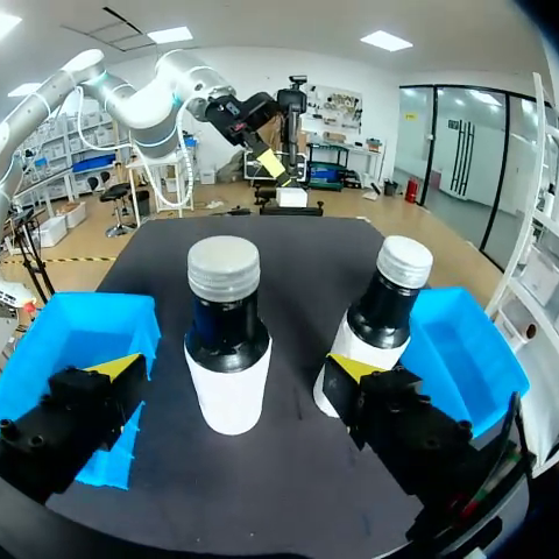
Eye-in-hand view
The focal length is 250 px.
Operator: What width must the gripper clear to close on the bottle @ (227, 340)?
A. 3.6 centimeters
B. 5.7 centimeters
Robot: B
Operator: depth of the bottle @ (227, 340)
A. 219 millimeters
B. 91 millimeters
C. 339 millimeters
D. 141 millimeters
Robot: D
